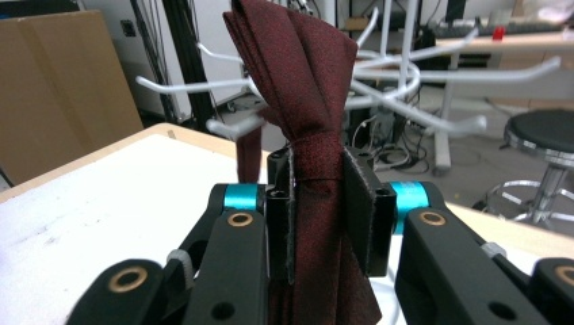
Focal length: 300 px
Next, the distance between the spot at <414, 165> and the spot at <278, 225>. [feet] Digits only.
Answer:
5.5
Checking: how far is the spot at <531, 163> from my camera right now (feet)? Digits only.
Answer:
4.9
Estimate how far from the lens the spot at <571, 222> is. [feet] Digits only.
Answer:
3.4
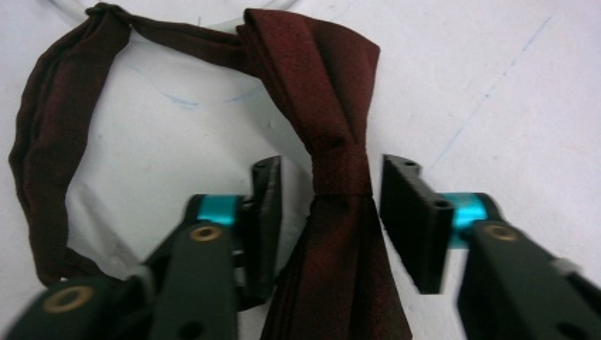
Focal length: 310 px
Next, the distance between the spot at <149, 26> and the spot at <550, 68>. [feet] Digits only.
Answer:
0.6
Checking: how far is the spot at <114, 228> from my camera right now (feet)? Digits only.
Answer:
0.4
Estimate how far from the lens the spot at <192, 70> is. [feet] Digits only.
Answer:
0.4
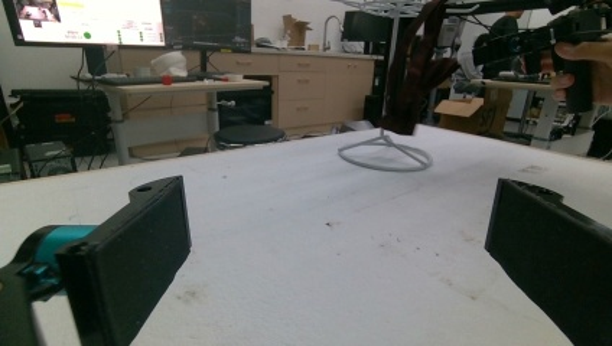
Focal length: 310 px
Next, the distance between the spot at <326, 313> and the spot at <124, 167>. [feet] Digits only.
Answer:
1.2
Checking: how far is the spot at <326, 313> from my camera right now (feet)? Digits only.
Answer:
0.6
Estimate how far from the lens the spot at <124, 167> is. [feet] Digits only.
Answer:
1.4
